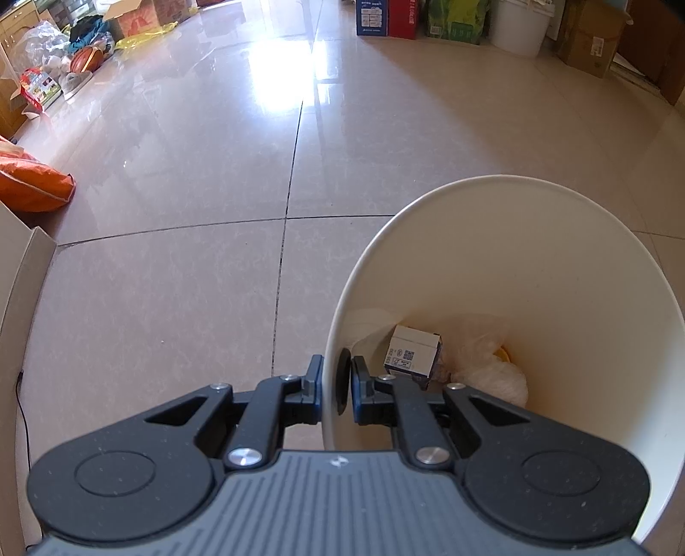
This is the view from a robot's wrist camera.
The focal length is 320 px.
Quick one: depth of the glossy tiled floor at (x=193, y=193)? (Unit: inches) 20.3 in
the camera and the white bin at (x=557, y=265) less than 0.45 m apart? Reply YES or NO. YES
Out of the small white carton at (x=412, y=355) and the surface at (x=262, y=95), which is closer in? The small white carton at (x=412, y=355)
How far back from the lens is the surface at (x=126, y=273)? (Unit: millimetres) 448 mm
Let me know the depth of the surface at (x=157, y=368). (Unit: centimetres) 37.9 cm
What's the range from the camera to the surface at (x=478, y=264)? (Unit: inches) 8.1 in
